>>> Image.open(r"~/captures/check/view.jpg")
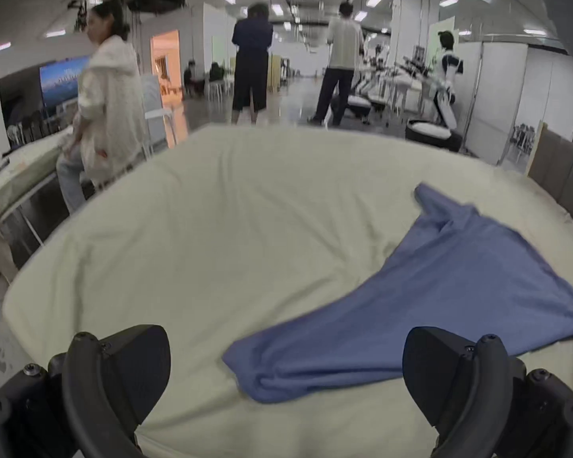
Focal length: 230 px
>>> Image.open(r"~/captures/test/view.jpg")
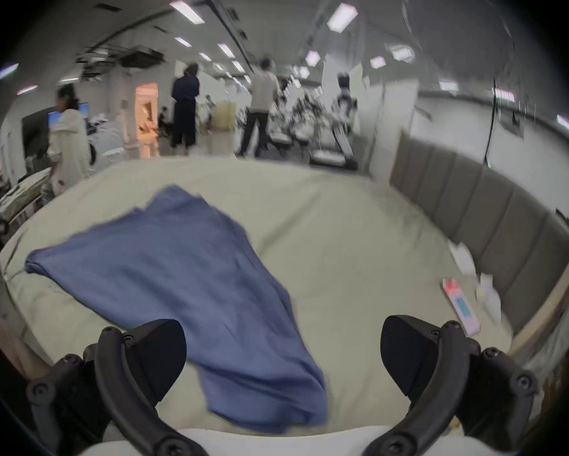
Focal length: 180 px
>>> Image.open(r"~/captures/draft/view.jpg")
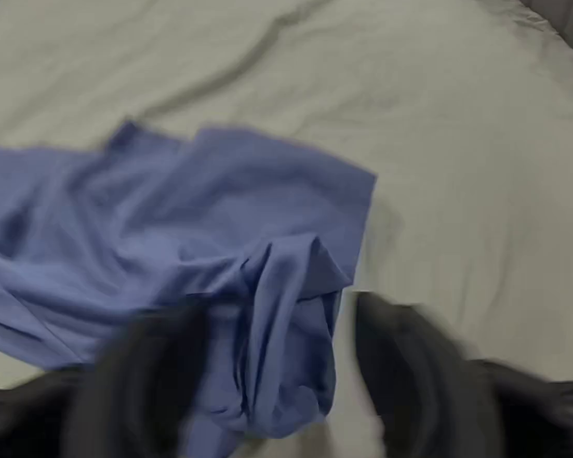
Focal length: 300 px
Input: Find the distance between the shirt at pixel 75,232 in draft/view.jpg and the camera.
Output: 19 centimeters
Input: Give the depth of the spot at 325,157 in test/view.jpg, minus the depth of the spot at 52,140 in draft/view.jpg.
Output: 223 centimeters
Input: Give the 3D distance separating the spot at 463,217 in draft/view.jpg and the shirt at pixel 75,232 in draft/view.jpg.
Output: 28 centimeters
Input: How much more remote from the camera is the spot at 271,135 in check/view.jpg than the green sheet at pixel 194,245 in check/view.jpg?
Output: 51 centimeters
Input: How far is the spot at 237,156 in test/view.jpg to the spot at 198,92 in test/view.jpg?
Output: 137 centimeters
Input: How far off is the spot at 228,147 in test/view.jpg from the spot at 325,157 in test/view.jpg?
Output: 242 centimeters
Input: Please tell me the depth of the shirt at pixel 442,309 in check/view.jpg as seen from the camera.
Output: 26 centimeters
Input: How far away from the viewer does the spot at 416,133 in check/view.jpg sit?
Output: 222 centimeters
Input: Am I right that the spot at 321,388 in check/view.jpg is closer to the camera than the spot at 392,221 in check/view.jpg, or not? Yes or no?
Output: Yes
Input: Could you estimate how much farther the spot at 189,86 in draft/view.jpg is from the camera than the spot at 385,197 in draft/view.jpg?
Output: 4 centimeters
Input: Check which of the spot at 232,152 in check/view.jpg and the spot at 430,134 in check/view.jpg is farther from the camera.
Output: The spot at 430,134 in check/view.jpg
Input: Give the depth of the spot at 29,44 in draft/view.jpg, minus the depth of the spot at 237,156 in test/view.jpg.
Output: -279 centimeters
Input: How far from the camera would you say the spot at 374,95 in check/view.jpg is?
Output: 434 centimeters
